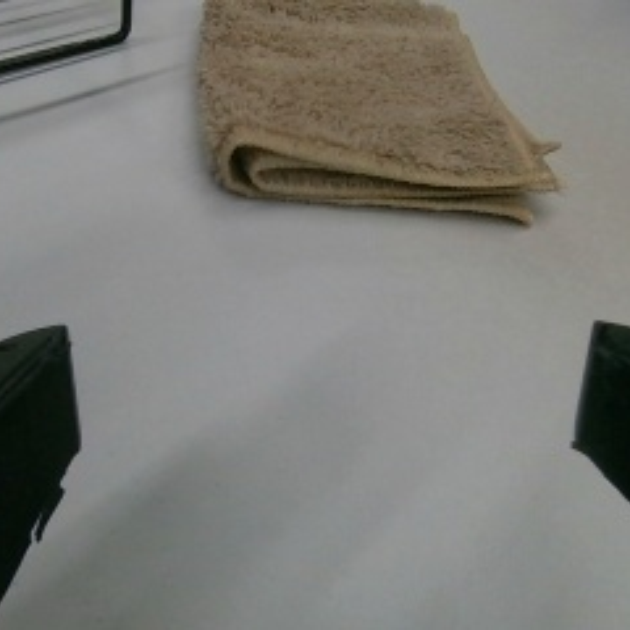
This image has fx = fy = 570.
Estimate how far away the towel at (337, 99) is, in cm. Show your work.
Physical size ≈ 12.4 cm
Endpoints: (199, 86), (515, 117)
Apparent size = √((515 − 199)² + (117 − 86)²) = 318 px
Depth = focal length × physical size / apparent size = 570 × 12.4 / 318 = 22.2 cm
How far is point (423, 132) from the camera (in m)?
0.205
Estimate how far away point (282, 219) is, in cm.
19.3
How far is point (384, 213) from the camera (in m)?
0.204
